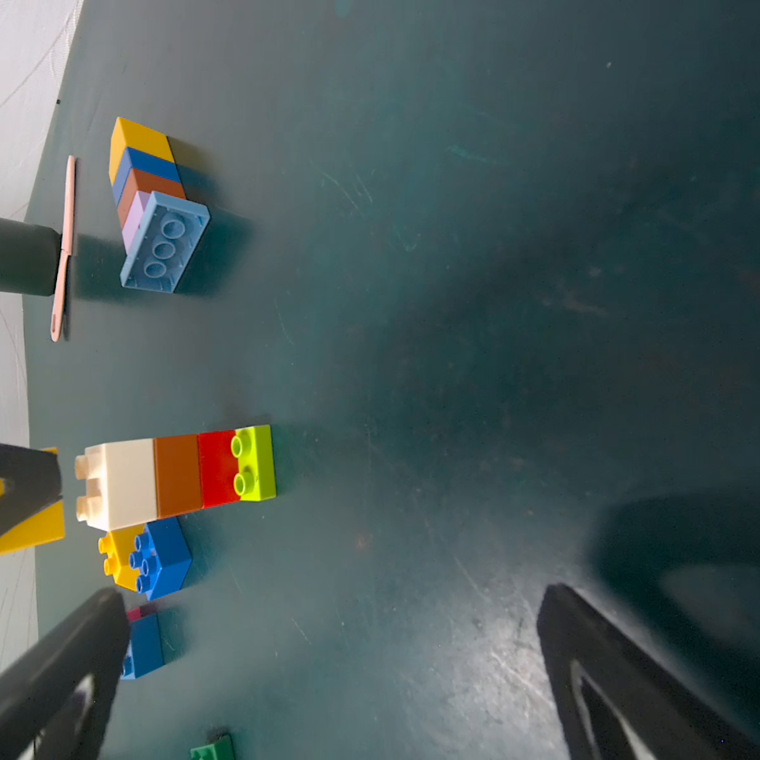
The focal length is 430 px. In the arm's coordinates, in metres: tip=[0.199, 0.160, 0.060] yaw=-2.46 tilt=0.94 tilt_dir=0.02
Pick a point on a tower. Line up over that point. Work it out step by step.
Tower: at (177, 477)
Where the gripper would land: (453, 558)
Offset right in the image: about -0.109 m
Offset up in the image: about 0.014 m
Image right, in the arm's axes = (cos(yaw), sin(yaw)) = (cos(-2.46), sin(-2.46)) = (-0.777, -0.630)
Image up, in the arm's axes = (-sin(yaw), cos(yaw)) = (0.630, -0.777)
Move = offset right * image right + offset up * image up = -0.109 * (-0.777, -0.630) + 0.014 * (0.630, -0.777) = (0.094, 0.058) m
Target = tip + move = (0.199, 0.160) + (0.094, 0.058) = (0.293, 0.218) m
Length of the move = sqrt(0.094^2 + 0.058^2) = 0.110 m
Lined up before moving (within 0.02 m)? 0.110 >= 0.02, so no
